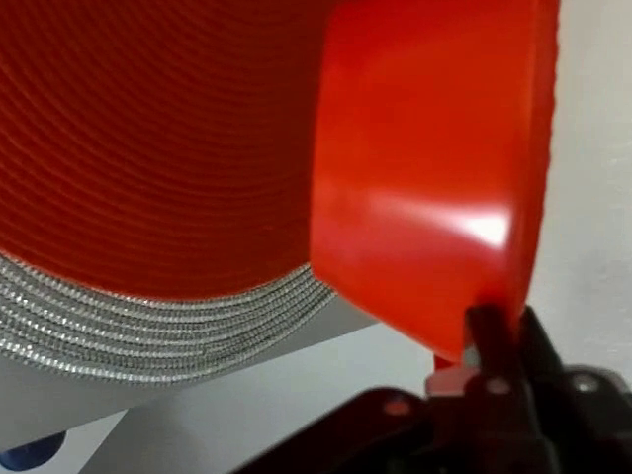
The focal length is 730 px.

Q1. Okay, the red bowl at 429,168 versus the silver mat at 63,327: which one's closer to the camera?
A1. That's the red bowl.

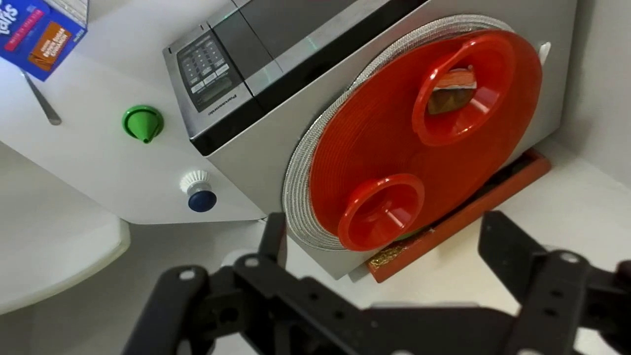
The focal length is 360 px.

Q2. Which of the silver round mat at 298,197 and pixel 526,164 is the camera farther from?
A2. Pixel 526,164, by depth.

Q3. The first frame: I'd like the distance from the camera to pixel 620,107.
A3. Somewhere near 19.0 inches.

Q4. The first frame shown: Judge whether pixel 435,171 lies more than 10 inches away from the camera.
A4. nope

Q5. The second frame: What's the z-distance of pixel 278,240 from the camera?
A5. I'd say 5.2 inches.

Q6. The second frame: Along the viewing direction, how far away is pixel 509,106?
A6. Roughly 22.9 inches from the viewpoint.

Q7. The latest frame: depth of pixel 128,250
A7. About 41.1 inches from the camera.

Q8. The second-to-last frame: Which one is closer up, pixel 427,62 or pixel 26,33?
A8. Pretty sure it's pixel 427,62.

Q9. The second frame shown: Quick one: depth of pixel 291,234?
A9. I'd say 23.1 inches.

